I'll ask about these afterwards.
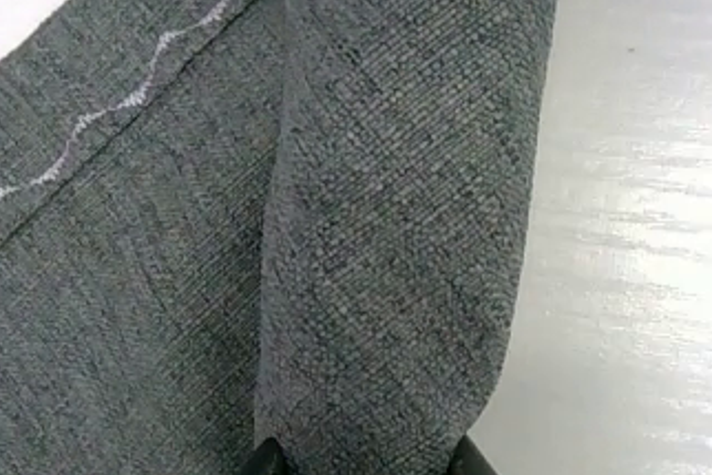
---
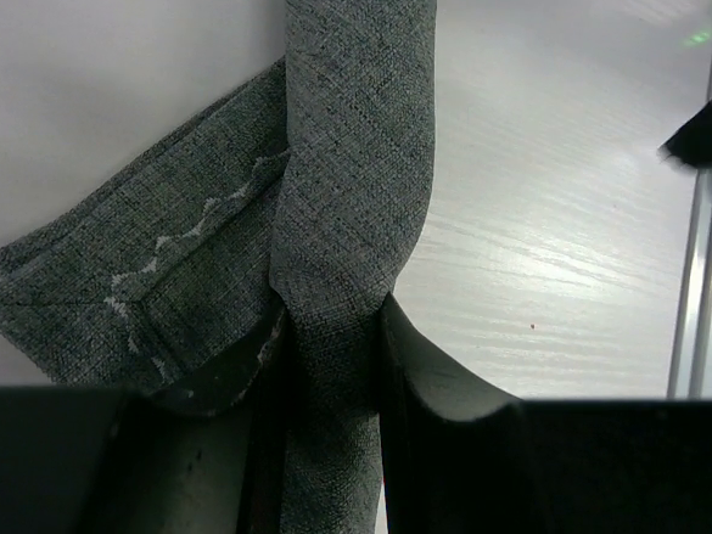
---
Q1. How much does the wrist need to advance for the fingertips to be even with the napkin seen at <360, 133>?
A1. about 26 millimeters

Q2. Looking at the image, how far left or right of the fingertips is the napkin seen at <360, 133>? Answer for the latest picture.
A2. right by 8 millimeters

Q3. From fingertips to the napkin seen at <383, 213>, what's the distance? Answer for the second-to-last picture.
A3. about 46 millimeters

